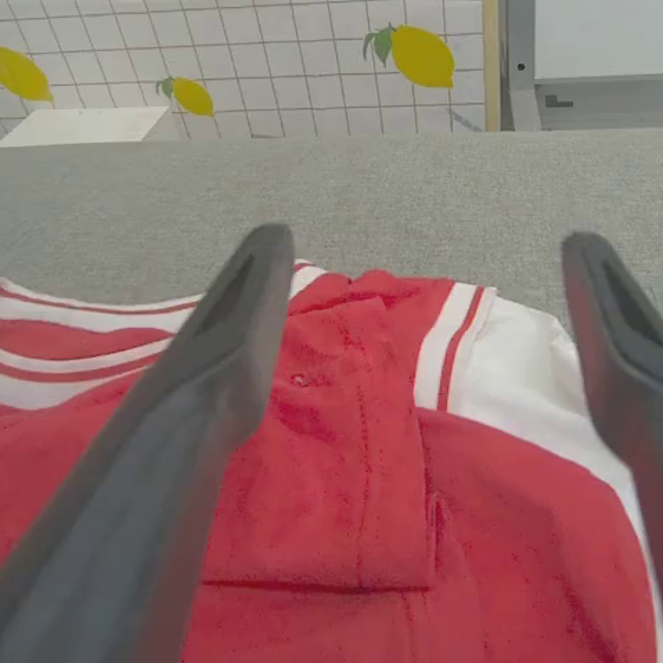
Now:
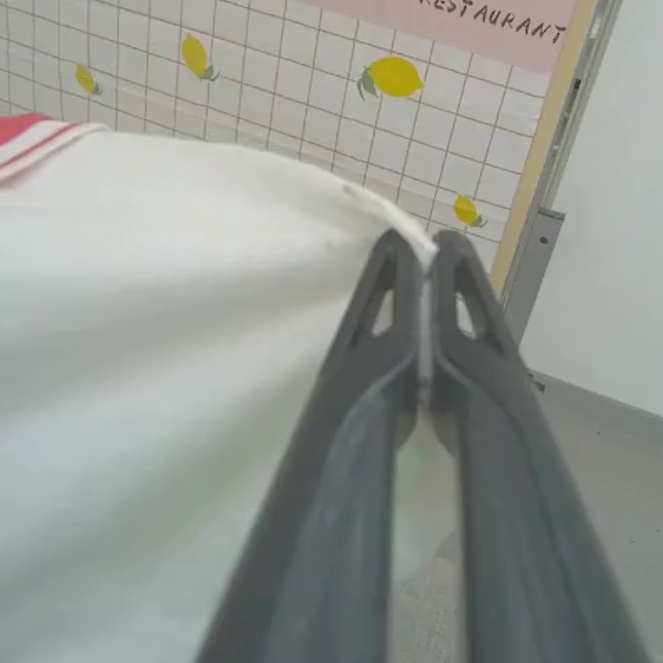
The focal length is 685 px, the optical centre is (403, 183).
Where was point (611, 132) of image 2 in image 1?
out of view
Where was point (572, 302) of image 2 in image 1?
out of view
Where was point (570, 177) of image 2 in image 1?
out of view
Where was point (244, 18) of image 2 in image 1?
out of view
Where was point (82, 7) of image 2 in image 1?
out of view
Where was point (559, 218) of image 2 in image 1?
out of view
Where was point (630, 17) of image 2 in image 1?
out of view
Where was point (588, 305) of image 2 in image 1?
out of view
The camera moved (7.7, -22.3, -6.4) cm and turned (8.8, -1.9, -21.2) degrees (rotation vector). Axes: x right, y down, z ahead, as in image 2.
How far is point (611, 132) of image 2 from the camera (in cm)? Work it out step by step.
In image 1: out of view, so can't triangulate
Depth by eye ≈ 98.6 cm
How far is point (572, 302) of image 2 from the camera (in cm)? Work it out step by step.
In image 1: out of view, so can't triangulate
Depth by eye ≈ 110.4 cm
